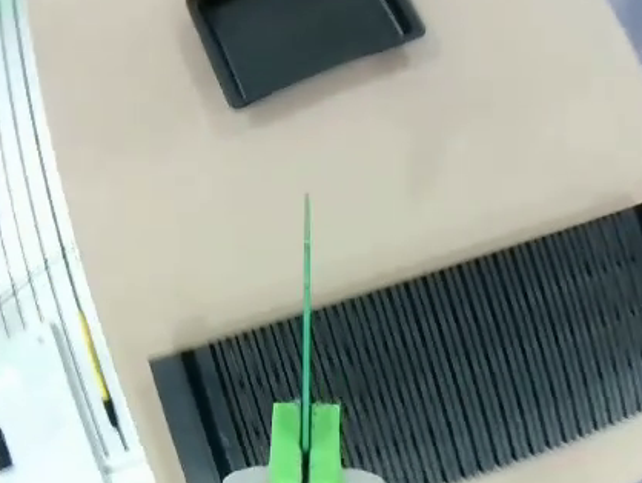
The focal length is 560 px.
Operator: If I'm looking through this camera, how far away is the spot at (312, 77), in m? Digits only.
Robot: 0.507
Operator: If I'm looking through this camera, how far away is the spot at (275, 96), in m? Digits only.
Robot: 0.507
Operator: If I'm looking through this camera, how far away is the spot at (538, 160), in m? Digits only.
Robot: 0.482
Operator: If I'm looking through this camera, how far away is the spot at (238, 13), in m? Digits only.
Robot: 0.518
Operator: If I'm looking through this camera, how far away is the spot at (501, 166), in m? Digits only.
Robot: 0.484
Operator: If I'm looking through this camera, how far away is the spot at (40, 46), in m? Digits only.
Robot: 0.536
